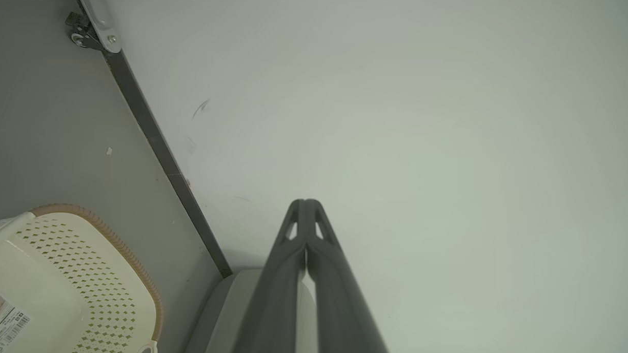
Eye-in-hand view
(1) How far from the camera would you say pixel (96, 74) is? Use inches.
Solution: 18.9 in.
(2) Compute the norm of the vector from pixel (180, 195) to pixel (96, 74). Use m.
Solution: 0.343 m.
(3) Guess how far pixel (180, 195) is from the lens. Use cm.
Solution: 69.3 cm.
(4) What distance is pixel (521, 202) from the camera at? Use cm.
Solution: 61.3 cm.
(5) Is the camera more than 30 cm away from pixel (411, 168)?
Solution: Yes.
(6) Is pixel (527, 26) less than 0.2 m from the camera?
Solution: No.
